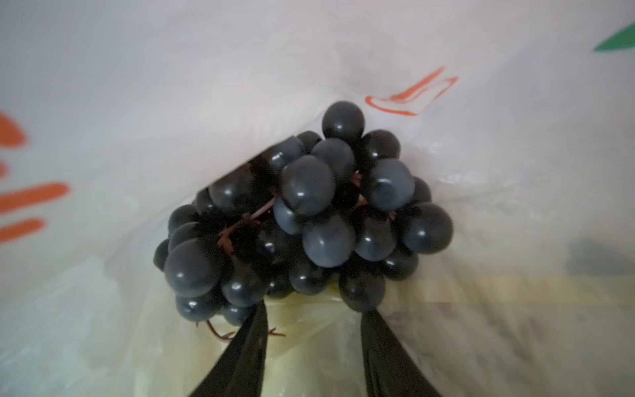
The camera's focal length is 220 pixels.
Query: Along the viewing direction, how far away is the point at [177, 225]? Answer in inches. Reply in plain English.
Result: Relative to the camera, the point at [177, 225] sits at a depth of 3.9 inches.
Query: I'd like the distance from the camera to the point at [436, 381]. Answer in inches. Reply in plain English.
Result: The point at [436, 381] lies at roughly 3.2 inches from the camera.
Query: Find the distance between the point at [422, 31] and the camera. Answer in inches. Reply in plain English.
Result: The distance from the camera to the point at [422, 31] is 6.5 inches.
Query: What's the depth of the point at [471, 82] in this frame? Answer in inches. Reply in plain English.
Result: The point at [471, 82] lies at roughly 5.1 inches from the camera.
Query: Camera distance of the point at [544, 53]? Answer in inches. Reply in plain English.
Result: The point at [544, 53] sits 4.7 inches from the camera.
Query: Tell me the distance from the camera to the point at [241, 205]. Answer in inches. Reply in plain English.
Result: From where the picture was taken, the point at [241, 205] is about 3.5 inches away.
